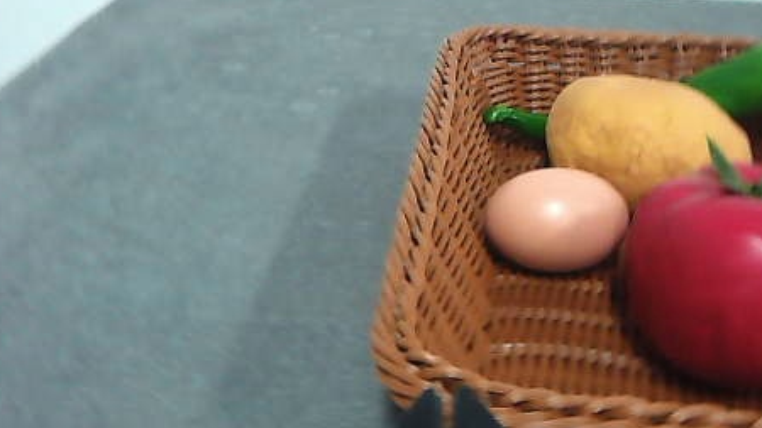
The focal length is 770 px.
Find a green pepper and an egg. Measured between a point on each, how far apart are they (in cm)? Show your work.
Green pepper: pixel (759, 78), depth ≈ 37.2 cm
Egg: pixel (557, 219), depth ≈ 30.5 cm
Gap in the image plane ≈ 12.6 cm
Depth gap = 37.2 - 30.5 = 6.7 cm
Straight-line distance = sqrt(gap in the image plane^2 + depth gap^2) = sqrt(12.6^2 + 6.7^2) = 14.3 cm
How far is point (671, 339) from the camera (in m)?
0.261
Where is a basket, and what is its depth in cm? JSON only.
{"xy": [452, 327], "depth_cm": 26.5}
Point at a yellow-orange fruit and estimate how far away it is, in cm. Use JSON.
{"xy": [644, 132], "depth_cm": 33.0}
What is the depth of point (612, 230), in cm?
31.2
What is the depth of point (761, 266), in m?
0.234
